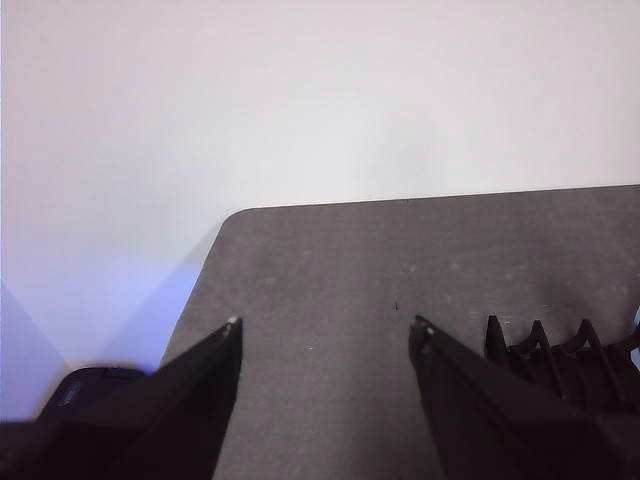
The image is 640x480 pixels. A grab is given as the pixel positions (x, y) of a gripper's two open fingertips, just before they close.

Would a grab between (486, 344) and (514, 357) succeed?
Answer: No

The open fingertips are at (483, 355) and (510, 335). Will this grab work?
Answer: Yes

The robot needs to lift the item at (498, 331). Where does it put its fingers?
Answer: [[484, 347], [510, 342]]

